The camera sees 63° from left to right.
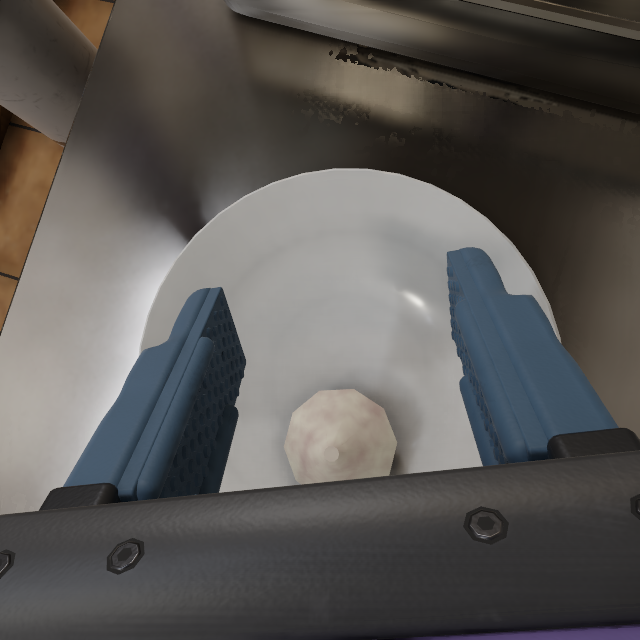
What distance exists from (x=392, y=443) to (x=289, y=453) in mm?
45

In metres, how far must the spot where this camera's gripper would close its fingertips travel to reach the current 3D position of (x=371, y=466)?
0.09

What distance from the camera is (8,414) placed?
0.992 ft

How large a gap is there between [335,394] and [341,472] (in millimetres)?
35

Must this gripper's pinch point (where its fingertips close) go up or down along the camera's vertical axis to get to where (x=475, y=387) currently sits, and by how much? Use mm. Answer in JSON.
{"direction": "down", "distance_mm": 18}

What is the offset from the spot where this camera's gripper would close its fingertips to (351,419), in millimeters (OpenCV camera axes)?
(7, 44, 60)

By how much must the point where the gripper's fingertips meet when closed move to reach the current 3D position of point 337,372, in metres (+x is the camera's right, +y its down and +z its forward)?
(0.003, 0.028, 0.097)

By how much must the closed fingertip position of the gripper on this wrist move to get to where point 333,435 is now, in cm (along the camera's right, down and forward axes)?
(0.0, 4.8, 5.1)

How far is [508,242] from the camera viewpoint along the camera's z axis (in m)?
0.21

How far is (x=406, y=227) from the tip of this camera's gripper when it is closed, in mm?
94

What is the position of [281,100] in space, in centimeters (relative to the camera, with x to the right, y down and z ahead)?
(-2.2, -12.6, 29.7)

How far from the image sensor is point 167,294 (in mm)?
229

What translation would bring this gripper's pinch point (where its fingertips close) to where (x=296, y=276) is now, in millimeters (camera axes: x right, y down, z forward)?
(-17, -18, 98)

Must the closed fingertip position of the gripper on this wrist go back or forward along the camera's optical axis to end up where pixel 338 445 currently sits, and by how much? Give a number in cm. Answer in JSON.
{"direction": "forward", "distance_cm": 4.7}

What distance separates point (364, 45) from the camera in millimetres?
293

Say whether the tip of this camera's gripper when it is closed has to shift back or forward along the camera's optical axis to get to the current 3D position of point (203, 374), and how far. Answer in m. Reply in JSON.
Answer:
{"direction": "back", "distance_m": 0.035}

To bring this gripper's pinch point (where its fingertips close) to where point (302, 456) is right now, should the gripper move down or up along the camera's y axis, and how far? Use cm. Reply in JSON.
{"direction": "down", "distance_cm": 6.0}

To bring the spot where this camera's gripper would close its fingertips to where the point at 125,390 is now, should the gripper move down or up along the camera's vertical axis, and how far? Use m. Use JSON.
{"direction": "down", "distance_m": 0.018}

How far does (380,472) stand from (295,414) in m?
0.04

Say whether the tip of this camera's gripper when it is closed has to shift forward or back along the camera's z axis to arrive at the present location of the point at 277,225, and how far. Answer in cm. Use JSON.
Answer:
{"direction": "forward", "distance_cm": 8.5}
